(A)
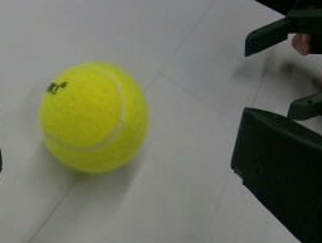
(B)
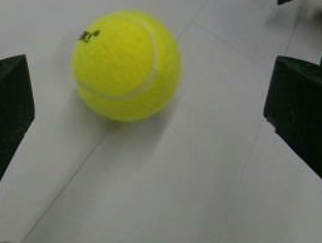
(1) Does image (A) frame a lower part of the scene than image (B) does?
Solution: no
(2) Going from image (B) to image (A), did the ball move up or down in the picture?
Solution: down
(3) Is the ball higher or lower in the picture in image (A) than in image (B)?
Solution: lower
